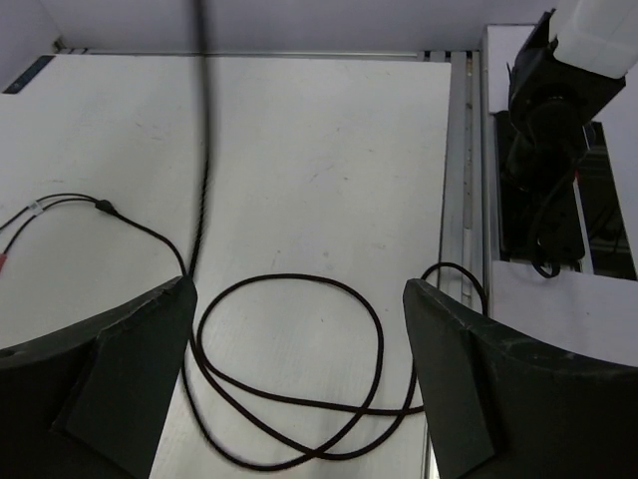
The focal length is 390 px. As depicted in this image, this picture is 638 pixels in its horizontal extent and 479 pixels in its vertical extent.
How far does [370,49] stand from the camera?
0.611m

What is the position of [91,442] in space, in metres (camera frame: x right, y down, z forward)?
(-0.048, 0.043, 0.084)

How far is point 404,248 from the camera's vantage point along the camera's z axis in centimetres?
38.0

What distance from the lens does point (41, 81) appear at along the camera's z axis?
633mm

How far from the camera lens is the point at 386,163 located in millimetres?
444

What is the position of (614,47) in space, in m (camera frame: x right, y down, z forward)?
(0.204, -0.131, 0.261)

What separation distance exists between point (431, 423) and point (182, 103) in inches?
21.64

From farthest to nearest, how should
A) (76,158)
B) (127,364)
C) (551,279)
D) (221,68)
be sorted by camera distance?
(221,68) > (76,158) > (551,279) > (127,364)

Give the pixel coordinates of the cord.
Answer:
(299,277)

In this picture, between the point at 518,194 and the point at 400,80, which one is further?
the point at 400,80

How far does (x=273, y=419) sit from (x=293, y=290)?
11.3 cm

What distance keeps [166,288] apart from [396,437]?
0.774ft

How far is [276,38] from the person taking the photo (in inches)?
24.87

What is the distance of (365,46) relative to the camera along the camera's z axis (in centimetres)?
61.0

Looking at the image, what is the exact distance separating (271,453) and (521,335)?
259mm

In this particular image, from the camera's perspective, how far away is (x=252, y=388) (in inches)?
12.57

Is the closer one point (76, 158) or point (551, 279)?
point (551, 279)

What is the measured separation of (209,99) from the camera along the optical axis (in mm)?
548
